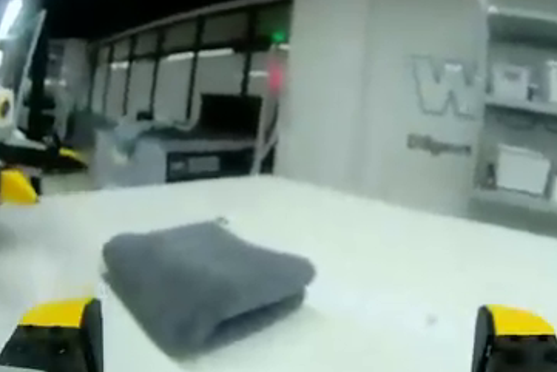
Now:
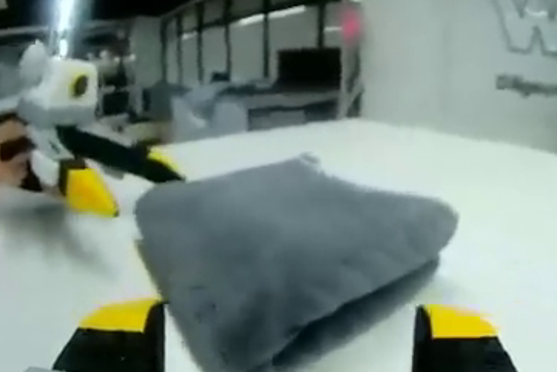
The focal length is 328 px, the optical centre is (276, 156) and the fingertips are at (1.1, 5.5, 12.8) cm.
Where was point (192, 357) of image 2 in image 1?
[153, 341]
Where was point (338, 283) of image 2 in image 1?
[238, 299]
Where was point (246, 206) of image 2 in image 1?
[175, 252]
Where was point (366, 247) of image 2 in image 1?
[256, 282]
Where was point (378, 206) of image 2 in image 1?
[264, 258]
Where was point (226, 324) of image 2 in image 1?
[175, 320]
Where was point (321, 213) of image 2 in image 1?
[230, 262]
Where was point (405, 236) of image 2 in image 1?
[280, 278]
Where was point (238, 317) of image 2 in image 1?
[182, 315]
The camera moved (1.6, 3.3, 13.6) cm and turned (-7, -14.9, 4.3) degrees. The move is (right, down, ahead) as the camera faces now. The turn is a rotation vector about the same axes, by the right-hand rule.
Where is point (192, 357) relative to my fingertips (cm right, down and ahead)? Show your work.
Match in image 1: (153, 341)
Lens distortion: too large to triangulate
Depth by eye ≈ 14.5 cm
Right of the camera ≈ -4.4 cm
Down from the camera ≈ 10.6 cm
Offset = (right, down, depth) - fingertips = (-4.4, 10.6, 14.5) - (1.1, 5.5, 12.8) = (-5.5, 5.1, 1.7) cm
Between the fingers? no
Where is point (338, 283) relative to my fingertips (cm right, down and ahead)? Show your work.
Match in image 1: (238, 299)
Lens distortion: too large to triangulate
Depth by eye ≈ 14.5 cm
Right of the camera ≈ 3.0 cm
Down from the camera ≈ 6.0 cm
Offset = (right, down, depth) - fingertips = (3.0, 6.0, 14.5) - (1.1, 5.5, 12.8) = (1.9, 0.5, 1.7) cm
Between the fingers? no
